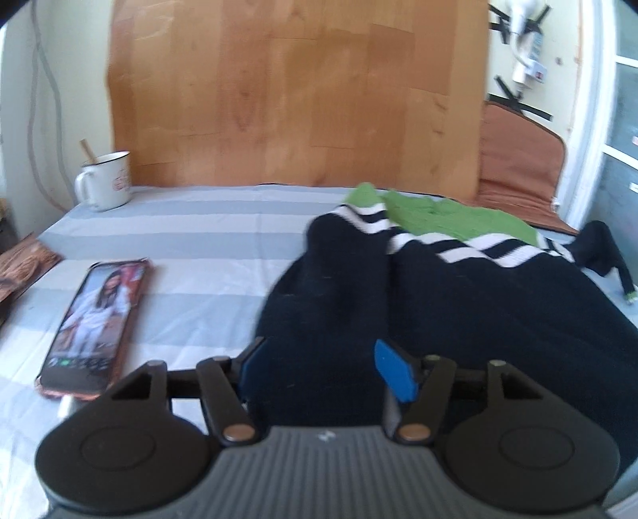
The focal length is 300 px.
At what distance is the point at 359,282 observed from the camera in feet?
0.81

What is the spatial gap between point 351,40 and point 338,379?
1.716 feet

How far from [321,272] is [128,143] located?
0.49 metres

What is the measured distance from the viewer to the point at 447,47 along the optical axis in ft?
1.35

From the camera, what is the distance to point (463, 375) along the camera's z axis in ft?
0.29

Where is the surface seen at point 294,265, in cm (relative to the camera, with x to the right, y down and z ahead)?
(-2.9, -0.8, 27.8)

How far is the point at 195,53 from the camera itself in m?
0.37

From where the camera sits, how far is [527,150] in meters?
0.53

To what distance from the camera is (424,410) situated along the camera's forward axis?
0.07m

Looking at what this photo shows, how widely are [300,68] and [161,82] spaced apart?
251mm

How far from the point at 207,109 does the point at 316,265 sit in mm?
396

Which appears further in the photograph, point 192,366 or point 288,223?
point 288,223

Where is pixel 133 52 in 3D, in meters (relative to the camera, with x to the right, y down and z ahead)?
(-0.343, -0.395, 0.333)

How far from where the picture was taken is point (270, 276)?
0.28m

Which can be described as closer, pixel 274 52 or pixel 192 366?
pixel 192 366

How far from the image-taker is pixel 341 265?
0.26 metres

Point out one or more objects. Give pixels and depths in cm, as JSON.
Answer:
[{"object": "wooden board", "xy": [295, 92], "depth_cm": 44.9}, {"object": "small navy sweater", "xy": [459, 304], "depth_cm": 22.6}, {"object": "brown cushion", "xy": [518, 160], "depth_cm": 53.5}, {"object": "striped bed sheet", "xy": [207, 240], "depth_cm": 32.2}, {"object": "white mug", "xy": [106, 186], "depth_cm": 36.3}, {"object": "phone", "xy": [96, 323], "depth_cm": 17.9}]

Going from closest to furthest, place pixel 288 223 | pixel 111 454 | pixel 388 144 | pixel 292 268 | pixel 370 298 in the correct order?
1. pixel 111 454
2. pixel 370 298
3. pixel 292 268
4. pixel 288 223
5. pixel 388 144
